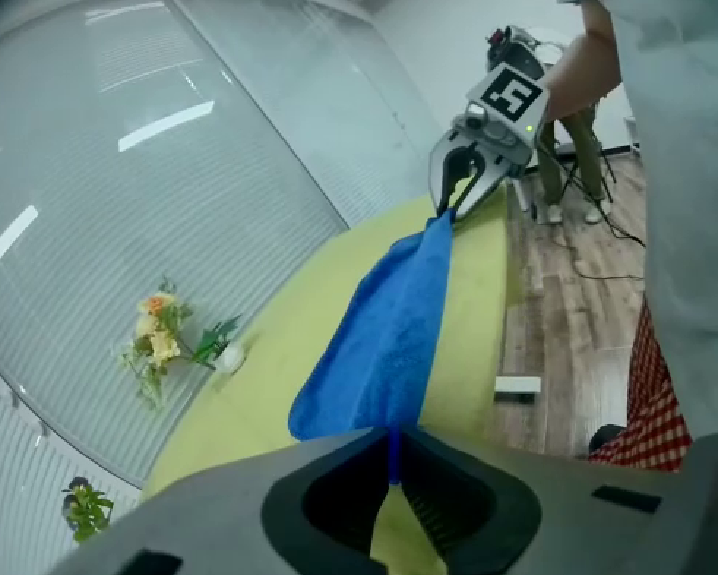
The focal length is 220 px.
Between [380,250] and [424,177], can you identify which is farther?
[424,177]

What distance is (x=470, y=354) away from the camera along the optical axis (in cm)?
12.9

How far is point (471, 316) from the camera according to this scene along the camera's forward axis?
153 millimetres

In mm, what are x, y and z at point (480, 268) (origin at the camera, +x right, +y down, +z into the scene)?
(113, -20, 190)

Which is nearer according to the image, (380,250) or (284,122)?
(380,250)

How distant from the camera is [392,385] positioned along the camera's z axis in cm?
12.3

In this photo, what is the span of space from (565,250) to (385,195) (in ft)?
3.763

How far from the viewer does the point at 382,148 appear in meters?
1.227

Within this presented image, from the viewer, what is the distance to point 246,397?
0.276 m

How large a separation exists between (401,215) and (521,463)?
51.5 centimetres

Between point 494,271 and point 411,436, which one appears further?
point 494,271

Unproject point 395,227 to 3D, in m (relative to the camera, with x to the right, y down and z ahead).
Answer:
(0.074, -0.125, 0.450)

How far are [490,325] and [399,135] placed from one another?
1.722m

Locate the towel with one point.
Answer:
(386,335)

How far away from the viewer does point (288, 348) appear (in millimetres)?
307

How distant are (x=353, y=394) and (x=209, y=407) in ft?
1.163

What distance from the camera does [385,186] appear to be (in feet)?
3.855

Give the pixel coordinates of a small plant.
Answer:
[82,505]

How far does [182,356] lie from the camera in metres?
0.442
